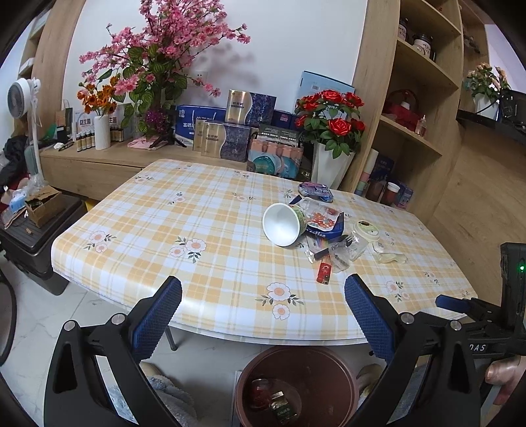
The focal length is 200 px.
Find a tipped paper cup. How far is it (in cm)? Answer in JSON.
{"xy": [284, 225], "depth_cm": 40.6}
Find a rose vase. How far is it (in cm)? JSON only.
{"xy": [329, 164], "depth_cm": 74.4}
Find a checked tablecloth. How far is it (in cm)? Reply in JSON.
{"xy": [197, 263], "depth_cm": 32.9}
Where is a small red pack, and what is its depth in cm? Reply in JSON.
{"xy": [324, 273], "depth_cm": 35.6}
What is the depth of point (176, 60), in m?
0.697
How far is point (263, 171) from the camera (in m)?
0.762
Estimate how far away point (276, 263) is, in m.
0.371
